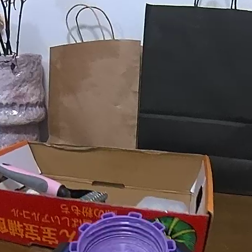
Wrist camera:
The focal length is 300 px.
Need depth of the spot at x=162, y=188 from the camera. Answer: Its depth is about 49.1 centimetres.
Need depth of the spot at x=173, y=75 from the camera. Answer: Its depth is about 50.2 centimetres.
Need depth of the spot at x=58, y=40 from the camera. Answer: Its depth is about 65.5 centimetres.
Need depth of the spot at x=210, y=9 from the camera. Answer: Its depth is about 47.6 centimetres.
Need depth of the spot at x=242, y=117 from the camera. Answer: Its depth is about 47.7 centimetres.
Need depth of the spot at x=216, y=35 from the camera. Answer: Its depth is about 47.7 centimetres.
